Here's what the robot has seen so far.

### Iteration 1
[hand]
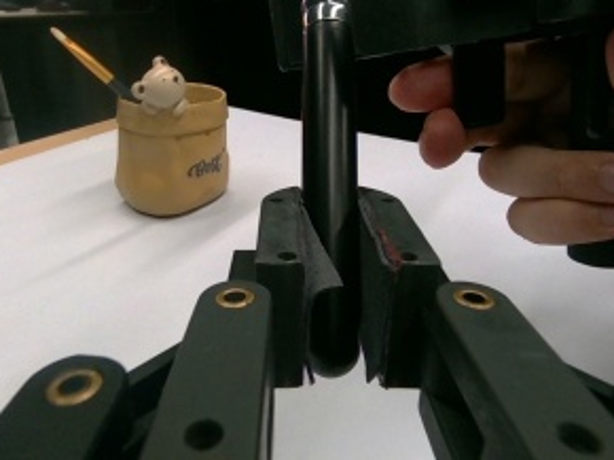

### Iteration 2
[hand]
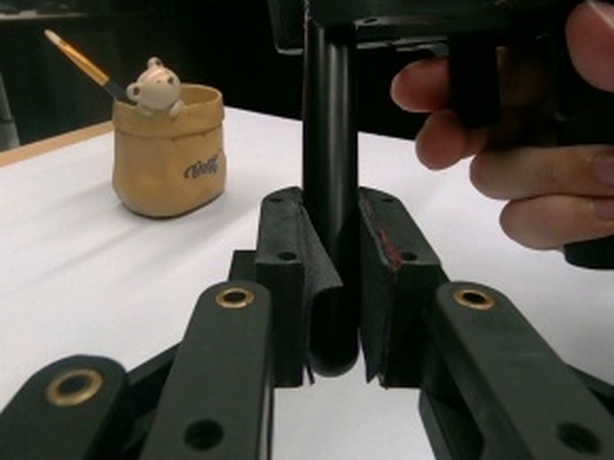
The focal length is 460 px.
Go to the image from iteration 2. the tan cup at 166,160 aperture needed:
7.2 centimeters
